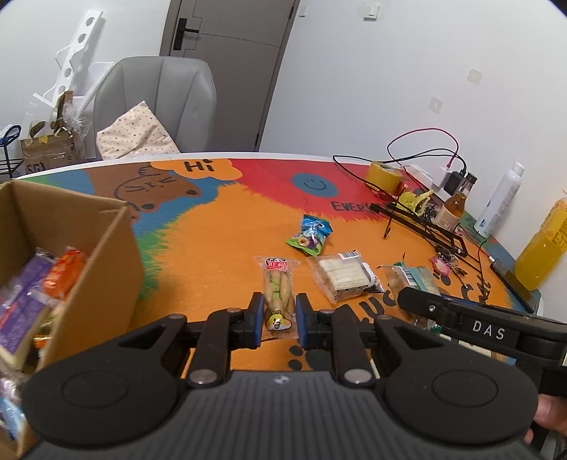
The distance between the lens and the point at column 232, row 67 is 63 in.
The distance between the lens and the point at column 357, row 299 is 12 in.
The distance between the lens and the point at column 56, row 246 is 8 in.
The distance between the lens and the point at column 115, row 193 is 13 in.
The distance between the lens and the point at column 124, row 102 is 31 in.
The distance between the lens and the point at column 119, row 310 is 7 in.
